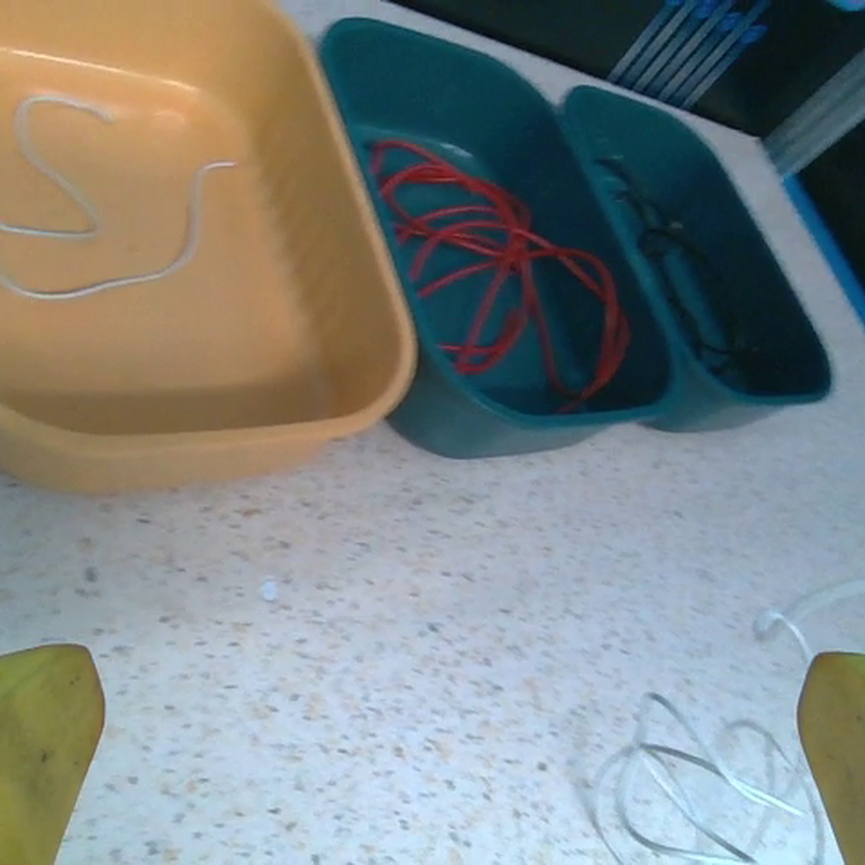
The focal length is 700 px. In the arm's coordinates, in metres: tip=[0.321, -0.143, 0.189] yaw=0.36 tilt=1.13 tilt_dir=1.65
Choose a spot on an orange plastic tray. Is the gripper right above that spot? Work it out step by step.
Orange plastic tray: pixel (132, 442)
Where the gripper would land: (163, 799)
Error right in the picture ≈ -0.042 m
Error up in the picture ≈ 0.085 m
Picture right, in the arm's axes = (cos(yaw), sin(yaw)) = (cos(0.36), sin(0.36)) = (0.936, 0.352)
Picture up, in the arm's axes = (-sin(yaw), cos(yaw)) = (-0.352, 0.936)
Move = error right × picture right + error up × picture up = -0.042 × (0.936, 0.352) + 0.085 × (-0.352, 0.936) = (-0.069, 0.065) m
Target = tip + move = (0.321, -0.143) + (-0.069, 0.065) = (0.252, -0.078) m
Distance to move = √((-0.069)² + 0.065²) = 0.095 m
Lined up (within 0.02 m)? 0.095 ≥ 0.02, so no
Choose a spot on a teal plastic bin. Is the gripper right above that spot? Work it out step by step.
Teal plastic bin: pixel (465, 418)
Where the gripper would land: (163, 799)
Error right in the picture ≈ 0.081 m
Error up in the picture ≈ 0.145 m
Picture right, in the arm's axes = (cos(yaw), sin(yaw)) = (cos(0.36), sin(0.36)) = (0.936, 0.352)
Picture up, in the arm's axes = (-sin(yaw), cos(yaw)) = (-0.352, 0.936)
Move = error right × picture right + error up × picture up = 0.081 × (0.936, 0.352) + 0.145 × (-0.352, 0.936) = (0.025, 0.164) m
Target = tip + move = (0.321, -0.143) + (0.025, 0.164) = (0.346, 0.021) m
Distance to move = √(0.025² + 0.164²) = 0.166 m
Lined up (within 0.02 m)? 0.166 ≥ 0.02, so no
